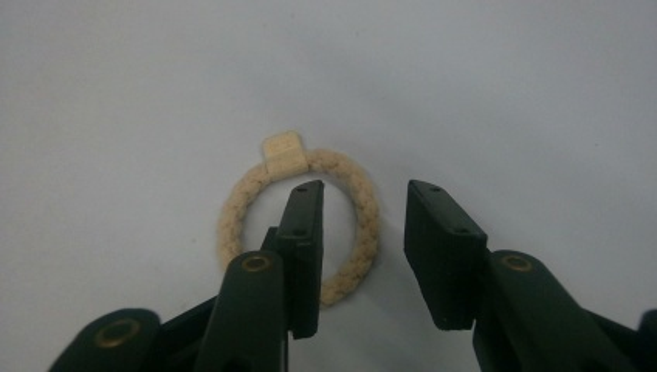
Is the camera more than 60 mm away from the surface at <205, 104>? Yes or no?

yes

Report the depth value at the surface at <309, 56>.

approx. 135 mm

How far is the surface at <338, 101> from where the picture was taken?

approx. 131 mm

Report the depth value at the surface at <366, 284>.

approx. 117 mm

